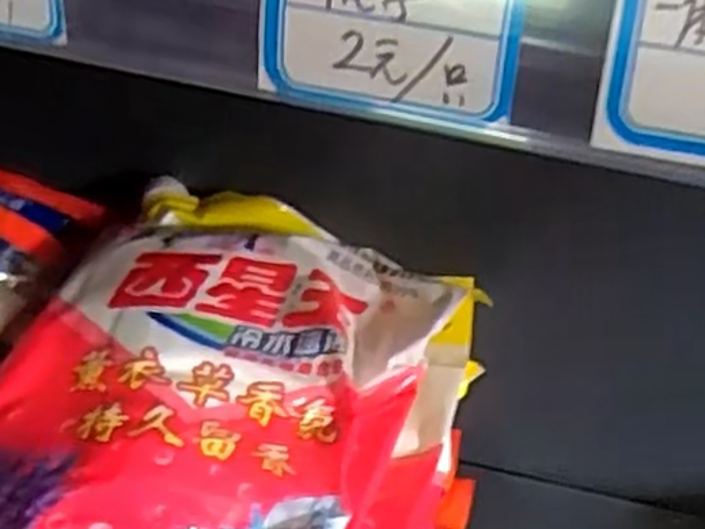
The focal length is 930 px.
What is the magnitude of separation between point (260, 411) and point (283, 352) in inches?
1.52

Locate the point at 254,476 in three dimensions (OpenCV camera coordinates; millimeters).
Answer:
(-48, 110, 504)

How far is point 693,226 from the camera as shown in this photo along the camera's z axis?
553 mm

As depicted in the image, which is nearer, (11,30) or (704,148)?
(704,148)

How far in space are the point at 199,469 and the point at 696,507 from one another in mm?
402

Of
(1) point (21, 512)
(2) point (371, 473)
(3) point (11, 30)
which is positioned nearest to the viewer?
(3) point (11, 30)

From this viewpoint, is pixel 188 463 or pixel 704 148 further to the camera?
pixel 188 463

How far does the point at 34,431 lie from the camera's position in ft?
1.726

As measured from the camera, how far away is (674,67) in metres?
0.174

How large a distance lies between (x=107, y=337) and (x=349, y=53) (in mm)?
393

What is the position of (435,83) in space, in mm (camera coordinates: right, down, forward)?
(17, -37, 189)

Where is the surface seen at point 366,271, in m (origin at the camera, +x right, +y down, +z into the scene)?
(0.011, 0.004, 0.602)

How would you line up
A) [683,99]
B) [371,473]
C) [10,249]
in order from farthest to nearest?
[10,249], [371,473], [683,99]

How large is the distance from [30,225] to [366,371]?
250mm

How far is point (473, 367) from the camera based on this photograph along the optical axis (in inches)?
27.46

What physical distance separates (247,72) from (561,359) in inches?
20.30

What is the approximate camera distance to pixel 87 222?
66.8 cm

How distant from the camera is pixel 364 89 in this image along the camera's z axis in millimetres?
195

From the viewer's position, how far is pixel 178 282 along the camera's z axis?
576mm

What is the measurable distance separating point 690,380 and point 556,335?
0.334ft

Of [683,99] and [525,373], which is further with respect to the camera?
[525,373]

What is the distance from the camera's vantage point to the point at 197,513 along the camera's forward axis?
494 millimetres

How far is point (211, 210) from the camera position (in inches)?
25.89
